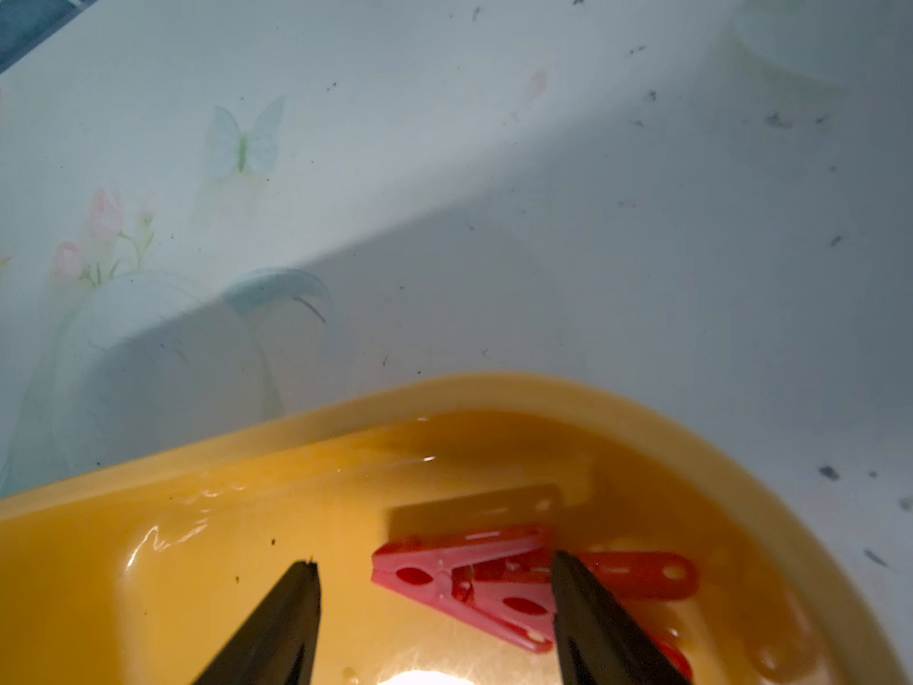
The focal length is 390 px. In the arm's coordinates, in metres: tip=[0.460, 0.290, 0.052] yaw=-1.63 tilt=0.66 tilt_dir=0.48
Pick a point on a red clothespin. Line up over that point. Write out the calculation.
Red clothespin: at (479, 576)
Where the gripper would land: (454, 543)
Gap right in the image ≈ 0.008 m
Gap up in the image ≈ -0.009 m
Image right, in the arm's axes = (cos(yaw), sin(yaw)) = (cos(-1.63), sin(-1.63)) = (-0.059, -0.998)
Image up, in the arm's axes = (-sin(yaw), cos(yaw)) = (0.998, -0.059)
Move = gap right × image right + gap up × image up = 0.008 × (-0.059, -0.998) + (-0.009) × (0.998, -0.059) = (-0.009, -0.007) m
Target = tip + move = (0.460, 0.290) + (-0.009, -0.007) = (0.451, 0.283) m
Length of the move = √((-0.009)² + (-0.007)²) = 0.011 m
Already lined up (within 0.02 m)? 0.011 < 0.02, so yes
